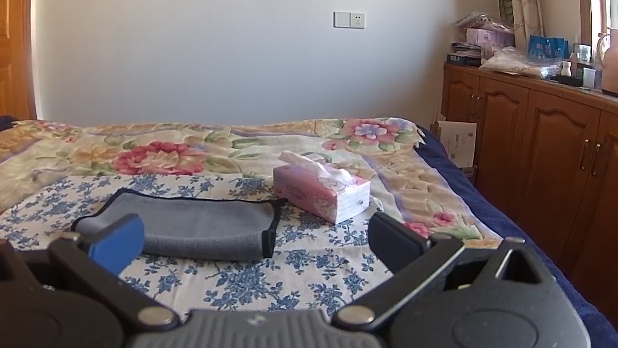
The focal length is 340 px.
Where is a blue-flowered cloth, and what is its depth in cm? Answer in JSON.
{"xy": [320, 264], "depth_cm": 41.8}
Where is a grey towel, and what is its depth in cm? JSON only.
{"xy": [180, 227], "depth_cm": 49.4}
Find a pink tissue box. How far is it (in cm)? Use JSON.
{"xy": [328, 198], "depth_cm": 52.0}
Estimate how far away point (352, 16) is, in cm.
172.0
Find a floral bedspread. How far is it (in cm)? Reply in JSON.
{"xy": [167, 159], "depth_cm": 89.3}
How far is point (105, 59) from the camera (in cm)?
185.0
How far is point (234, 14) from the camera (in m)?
1.752
